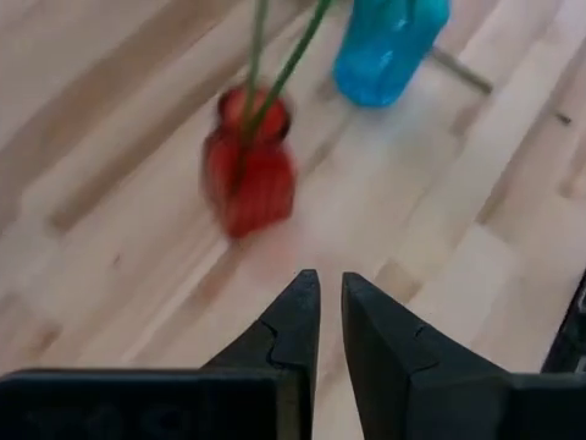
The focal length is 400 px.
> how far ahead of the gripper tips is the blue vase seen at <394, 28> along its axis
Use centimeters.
Close to 19.5cm.
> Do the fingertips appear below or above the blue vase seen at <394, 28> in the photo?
In the photo, the fingertips are below the blue vase seen at <394, 28>.
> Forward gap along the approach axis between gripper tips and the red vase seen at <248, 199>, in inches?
Looks like 5.0in.
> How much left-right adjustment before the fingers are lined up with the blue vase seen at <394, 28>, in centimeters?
For the blue vase seen at <394, 28>: 5.4cm to the right.
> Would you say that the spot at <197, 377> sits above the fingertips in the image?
No.
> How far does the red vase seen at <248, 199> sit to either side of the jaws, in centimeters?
Maybe 4.0cm to the left.
